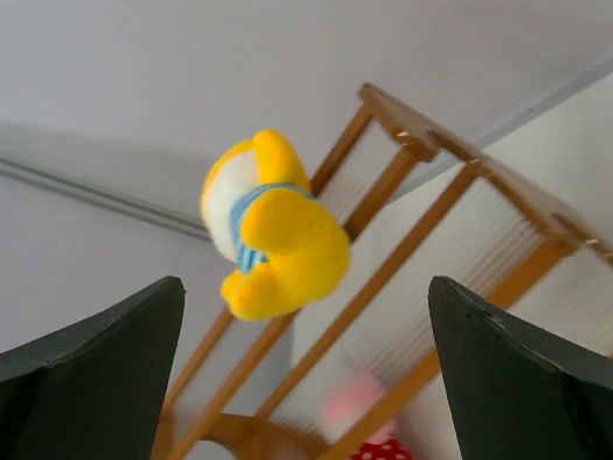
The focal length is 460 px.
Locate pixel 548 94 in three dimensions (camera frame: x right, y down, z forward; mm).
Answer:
(317, -177, 581)

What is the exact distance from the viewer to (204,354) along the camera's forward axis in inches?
20.52

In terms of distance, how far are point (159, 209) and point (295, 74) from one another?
46.5cm

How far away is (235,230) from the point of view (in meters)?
0.353

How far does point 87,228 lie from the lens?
873 mm

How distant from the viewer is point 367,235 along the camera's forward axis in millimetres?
828

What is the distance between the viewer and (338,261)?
0.322 m

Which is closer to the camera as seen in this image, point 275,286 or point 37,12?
point 275,286

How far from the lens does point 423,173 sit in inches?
29.24

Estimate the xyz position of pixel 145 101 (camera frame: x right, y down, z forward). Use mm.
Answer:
(-238, -190, 675)

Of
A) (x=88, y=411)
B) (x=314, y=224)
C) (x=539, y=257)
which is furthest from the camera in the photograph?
(x=539, y=257)

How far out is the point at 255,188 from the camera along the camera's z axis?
0.349 metres

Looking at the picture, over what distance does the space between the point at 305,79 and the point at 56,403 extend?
58.5 centimetres

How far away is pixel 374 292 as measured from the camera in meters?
0.513

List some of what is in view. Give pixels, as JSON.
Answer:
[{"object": "shelf bars", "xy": [426, 221]}]

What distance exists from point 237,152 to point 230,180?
0.091ft

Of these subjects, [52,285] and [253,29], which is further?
[52,285]
